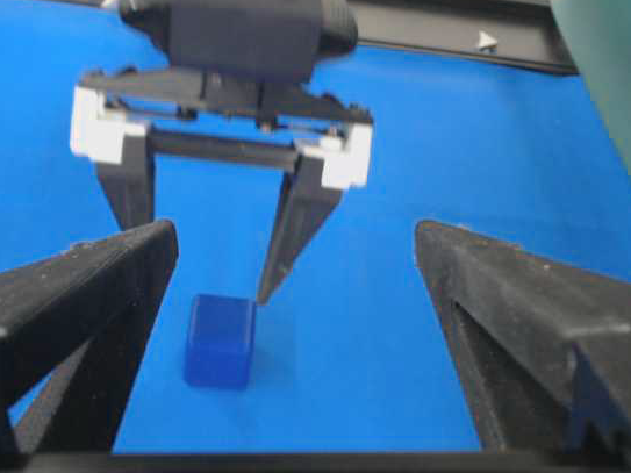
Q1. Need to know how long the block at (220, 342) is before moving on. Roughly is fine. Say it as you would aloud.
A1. five centimetres

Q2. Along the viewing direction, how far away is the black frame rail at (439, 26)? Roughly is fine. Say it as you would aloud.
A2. eighty-eight centimetres

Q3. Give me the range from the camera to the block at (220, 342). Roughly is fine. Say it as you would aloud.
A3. forty-three centimetres

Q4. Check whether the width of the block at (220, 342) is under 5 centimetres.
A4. yes

